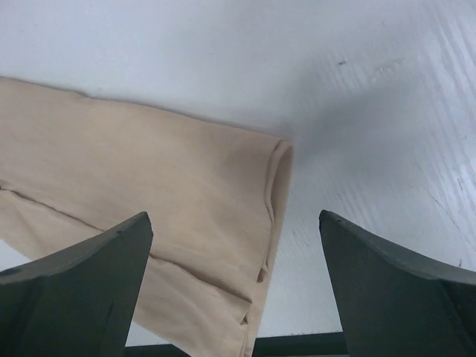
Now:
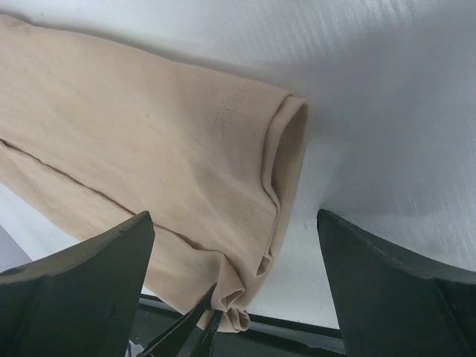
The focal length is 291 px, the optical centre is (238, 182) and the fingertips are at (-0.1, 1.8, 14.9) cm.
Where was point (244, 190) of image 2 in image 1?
[248, 211]
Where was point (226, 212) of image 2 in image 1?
[232, 232]
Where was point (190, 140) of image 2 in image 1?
[208, 176]
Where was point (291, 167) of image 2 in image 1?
[282, 192]
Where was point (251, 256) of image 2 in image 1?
[251, 266]
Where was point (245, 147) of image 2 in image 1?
[255, 172]
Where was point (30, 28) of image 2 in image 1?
[90, 99]
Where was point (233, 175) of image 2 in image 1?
[241, 199]
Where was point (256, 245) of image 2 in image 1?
[257, 254]
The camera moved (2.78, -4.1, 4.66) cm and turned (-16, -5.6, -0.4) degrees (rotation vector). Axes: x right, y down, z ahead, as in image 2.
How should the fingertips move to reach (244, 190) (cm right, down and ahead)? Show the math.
Same point in image 1: (248, 211)
Lens distortion: small
Without the rotation = (248, 211) rotated by (16, 5.6, 0.4) degrees = (277, 129)
Shift in y = 129 − 190 = -61 px
Pixels from centre = 129 − 182 = -53 px
Depth = (focal length × move down − pixels from centre × move ahead) ÷ shift = (291 × (-4.1) − (-53) × 4.66) ÷ (-61) = (-1193.1 − (-246.98)) ÷ (-61) = -946.12 ÷ (-61) = 15.5 cm
Right of the camera = (x − centre x) × depth ÷ focal length = (244 − 238) × 15.5 ÷ 291 = 0.3 cm
Down from the camera = (y − centre y) × depth ÷ focal length = (190 − 182) × 15.5 ÷ 291 = 0.4 cm
Offset = (right, down, depth) − fingertips = (0.3, 0.4, 15.5) − (-0.1, 1.8, 14.9) = (0.4, -1.4, 0.6) cm
Between the fingers? maybe
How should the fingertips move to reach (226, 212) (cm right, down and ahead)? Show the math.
Same point in image 1: (232, 232)
Lens distortion: small
Without the rotation = (232, 232) rotated by (16, 5.6, 0.4) degrees = (261, 150)
Shift in y = 150 − 212 = -62 px
Pixels from centre = 150 − 182 = -32 px
Depth = (focal length × move down − pixels from centre × move ahead) ÷ shift = (291 × (-4.1) − (-32) × 4.66) ÷ (-62) = (-1193.1 − (-149.12)) ÷ (-62) = -1043.98 ÷ (-62) = 16.8 cm
Right of the camera = (x − centre x) × depth ÷ focal length = (226 − 238) × 16.8 ÷ 291 = -0.7 cm
Down from the camera = (y − centre y) × depth ÷ focal length = (212 − 182) × 16.8 ÷ 291 = 1.7 cm
Offset = (right, down, depth) − fingertips = (-0.7, 1.7, 16.8) − (-0.1, 1.8, 14.9) = (-0.6, -0.1, 1.9) cm
Between the fingers? maybe
